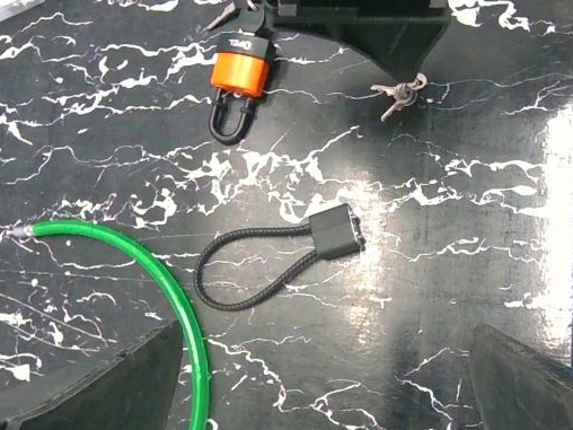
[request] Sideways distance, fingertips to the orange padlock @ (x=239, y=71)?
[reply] 69 millimeters to the left
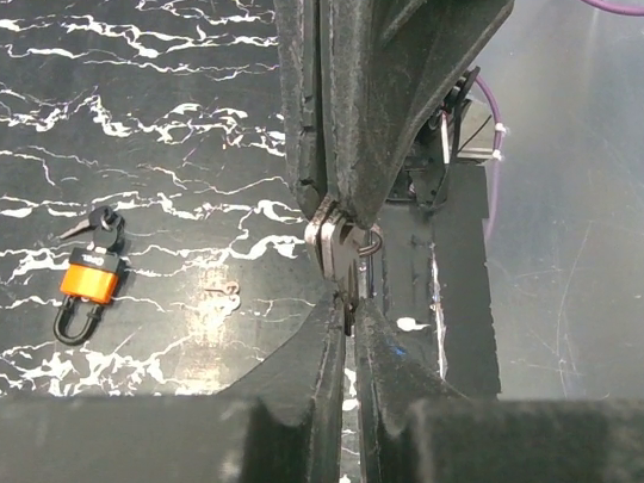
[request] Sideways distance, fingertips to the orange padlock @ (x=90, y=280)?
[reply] 235 millimeters to the left
